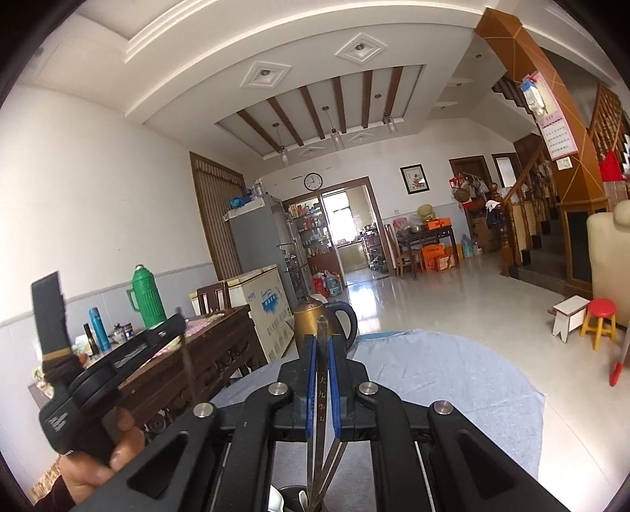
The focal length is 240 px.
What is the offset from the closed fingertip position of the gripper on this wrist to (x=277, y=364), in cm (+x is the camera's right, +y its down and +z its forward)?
(-15.2, 27.3, 68.8)

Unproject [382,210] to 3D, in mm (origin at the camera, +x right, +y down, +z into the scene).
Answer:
(1205, -1255, 4354)

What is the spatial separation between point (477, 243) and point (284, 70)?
427.4cm

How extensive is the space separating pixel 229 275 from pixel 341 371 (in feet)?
9.451

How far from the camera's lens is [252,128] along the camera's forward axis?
263.8 centimetres

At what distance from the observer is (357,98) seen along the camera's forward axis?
2561 millimetres

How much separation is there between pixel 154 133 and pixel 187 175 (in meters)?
0.672

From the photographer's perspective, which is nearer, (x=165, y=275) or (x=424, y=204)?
(x=165, y=275)

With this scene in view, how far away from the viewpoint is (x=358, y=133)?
141.84 inches

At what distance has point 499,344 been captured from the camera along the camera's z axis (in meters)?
1.292

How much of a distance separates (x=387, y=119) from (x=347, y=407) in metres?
3.843

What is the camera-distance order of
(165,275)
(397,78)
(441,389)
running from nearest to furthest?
1. (441,389)
2. (165,275)
3. (397,78)

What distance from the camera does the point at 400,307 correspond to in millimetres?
2715

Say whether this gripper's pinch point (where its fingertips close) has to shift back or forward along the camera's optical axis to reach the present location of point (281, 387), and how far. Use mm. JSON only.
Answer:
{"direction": "back", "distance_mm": 53}

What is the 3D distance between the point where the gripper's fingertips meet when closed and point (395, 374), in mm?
516

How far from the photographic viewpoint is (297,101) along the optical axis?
2.359 meters

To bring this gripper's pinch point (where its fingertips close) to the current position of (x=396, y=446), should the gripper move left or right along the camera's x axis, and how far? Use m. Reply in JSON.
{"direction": "right", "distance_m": 0.020}

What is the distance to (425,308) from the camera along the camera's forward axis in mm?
2442

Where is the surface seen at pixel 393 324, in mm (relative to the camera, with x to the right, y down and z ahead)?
(749, 471, 2316)

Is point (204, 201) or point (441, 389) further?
point (204, 201)

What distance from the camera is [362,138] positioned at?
383.9 cm

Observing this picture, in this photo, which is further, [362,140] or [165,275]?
[362,140]

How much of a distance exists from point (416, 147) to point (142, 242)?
4.718m

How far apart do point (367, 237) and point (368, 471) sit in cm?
467.1

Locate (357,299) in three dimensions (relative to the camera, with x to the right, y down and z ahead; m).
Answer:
(0.577, 0.327, 3.592)

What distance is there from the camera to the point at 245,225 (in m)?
2.973

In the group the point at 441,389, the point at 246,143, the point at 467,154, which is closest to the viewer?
the point at 441,389
